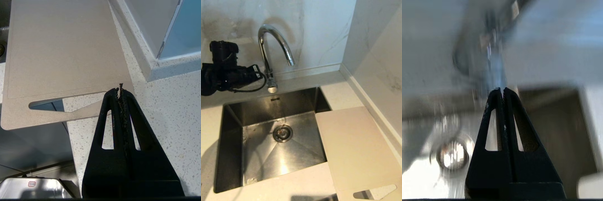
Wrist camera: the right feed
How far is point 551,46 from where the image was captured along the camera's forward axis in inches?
15.18

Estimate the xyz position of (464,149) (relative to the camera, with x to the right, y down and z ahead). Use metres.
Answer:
(-0.103, 0.129, 0.474)

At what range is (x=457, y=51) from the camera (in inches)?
11.15

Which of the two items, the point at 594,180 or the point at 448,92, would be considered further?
the point at 594,180

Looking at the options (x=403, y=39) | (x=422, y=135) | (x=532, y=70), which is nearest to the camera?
(x=403, y=39)

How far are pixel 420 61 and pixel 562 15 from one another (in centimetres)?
24.3

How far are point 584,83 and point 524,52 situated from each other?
0.159 m

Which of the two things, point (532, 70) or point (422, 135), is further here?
point (422, 135)

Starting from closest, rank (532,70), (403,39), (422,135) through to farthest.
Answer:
1. (403,39)
2. (532,70)
3. (422,135)

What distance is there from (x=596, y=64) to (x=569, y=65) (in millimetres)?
89

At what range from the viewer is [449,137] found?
46.7cm

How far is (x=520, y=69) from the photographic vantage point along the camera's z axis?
33.2 centimetres

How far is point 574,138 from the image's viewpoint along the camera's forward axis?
1.371 ft

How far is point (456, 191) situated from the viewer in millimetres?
446

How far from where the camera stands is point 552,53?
0.382 metres

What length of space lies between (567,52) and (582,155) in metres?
0.226

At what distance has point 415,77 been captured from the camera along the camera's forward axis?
24.2 cm

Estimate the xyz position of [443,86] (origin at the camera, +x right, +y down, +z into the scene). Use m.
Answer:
(-0.087, -0.021, 0.259)

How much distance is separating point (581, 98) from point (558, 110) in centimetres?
6.2

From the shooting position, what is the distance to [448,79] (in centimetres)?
26.5

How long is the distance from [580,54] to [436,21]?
319 mm

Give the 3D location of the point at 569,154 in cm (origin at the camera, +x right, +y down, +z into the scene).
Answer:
(15.2, 12.3, 42.5)

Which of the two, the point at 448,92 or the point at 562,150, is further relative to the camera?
the point at 562,150
